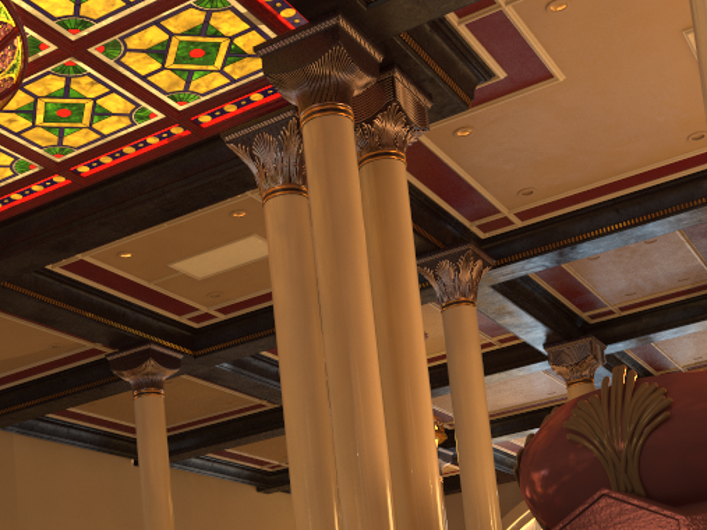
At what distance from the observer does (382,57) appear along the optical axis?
9114 millimetres

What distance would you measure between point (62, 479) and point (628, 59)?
36.5 ft

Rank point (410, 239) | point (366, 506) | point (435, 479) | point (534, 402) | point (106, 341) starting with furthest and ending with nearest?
point (534, 402), point (106, 341), point (410, 239), point (435, 479), point (366, 506)

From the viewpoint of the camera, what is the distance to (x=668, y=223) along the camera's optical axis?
41.9 ft

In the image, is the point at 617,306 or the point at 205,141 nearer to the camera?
the point at 205,141

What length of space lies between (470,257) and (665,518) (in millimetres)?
11532

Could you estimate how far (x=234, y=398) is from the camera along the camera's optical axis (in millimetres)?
17832

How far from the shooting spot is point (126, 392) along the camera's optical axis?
55.5ft

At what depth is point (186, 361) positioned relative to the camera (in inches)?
590

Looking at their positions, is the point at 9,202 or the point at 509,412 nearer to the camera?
the point at 9,202

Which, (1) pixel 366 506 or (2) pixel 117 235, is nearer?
(1) pixel 366 506

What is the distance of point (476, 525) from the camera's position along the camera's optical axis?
1174 cm

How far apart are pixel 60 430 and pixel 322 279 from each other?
10.6 m

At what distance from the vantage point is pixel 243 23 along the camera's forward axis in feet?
29.9

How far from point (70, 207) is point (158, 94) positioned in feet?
6.07

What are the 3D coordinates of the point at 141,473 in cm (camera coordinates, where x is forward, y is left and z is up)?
(1385, 244, -234)

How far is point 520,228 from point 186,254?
3459mm

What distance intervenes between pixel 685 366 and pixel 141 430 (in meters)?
9.16

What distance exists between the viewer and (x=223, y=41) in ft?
30.4

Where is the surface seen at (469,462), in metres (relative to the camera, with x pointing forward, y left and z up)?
(11.97, -1.16, -1.91)

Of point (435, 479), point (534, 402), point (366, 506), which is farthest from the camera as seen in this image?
point (534, 402)

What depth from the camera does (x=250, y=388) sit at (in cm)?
1636

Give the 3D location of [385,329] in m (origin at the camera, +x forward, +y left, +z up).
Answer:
(8.89, -0.22, -0.46)
